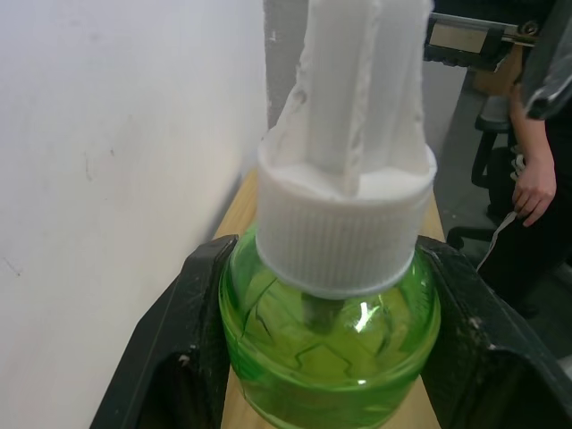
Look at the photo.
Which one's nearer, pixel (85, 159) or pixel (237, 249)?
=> pixel (237, 249)
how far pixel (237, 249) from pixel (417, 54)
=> 1.9 inches
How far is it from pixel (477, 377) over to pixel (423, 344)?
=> 0.4 inches
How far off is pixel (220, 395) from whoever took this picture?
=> 2.7 inches
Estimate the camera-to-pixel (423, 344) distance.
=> 2.5 inches
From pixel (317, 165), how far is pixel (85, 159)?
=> 10.8 inches
